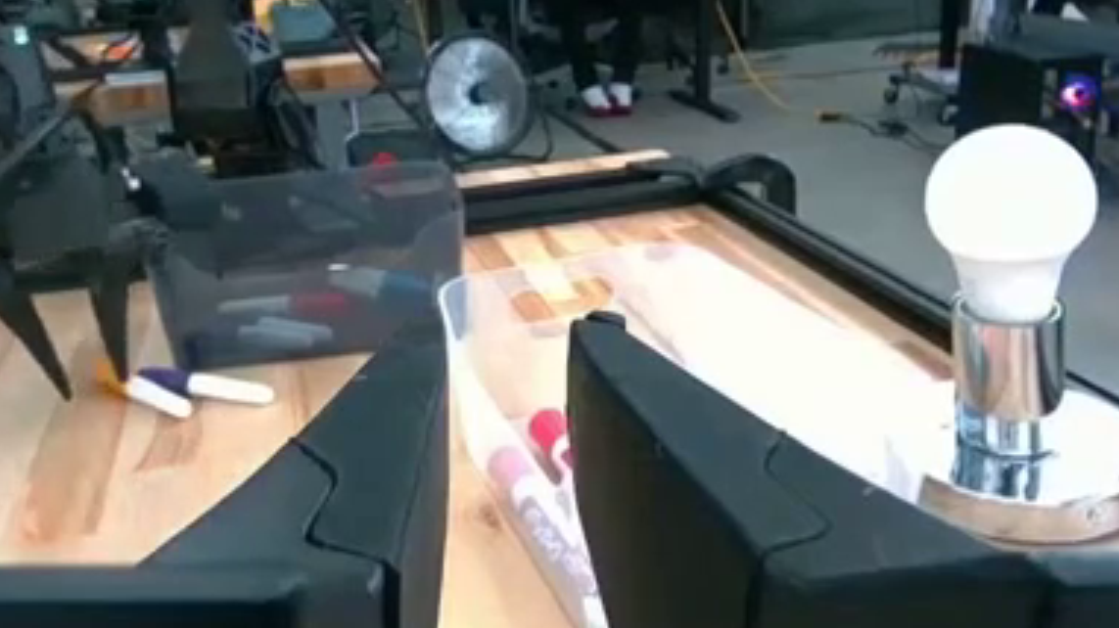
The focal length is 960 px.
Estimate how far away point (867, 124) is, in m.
3.98
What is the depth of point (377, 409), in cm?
8.0
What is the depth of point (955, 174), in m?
0.37
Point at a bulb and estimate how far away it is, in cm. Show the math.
Location: (1008, 183)
Opposite edges: (964, 298), (1043, 134)
Size in the image = √((1043 - 964)² + (298 - 134)²) = 182 px
Actual size ≈ 7.0 cm
Depth = focal length × actual size / size in the image = 960 × 7.0 / 182 = 36.9 cm
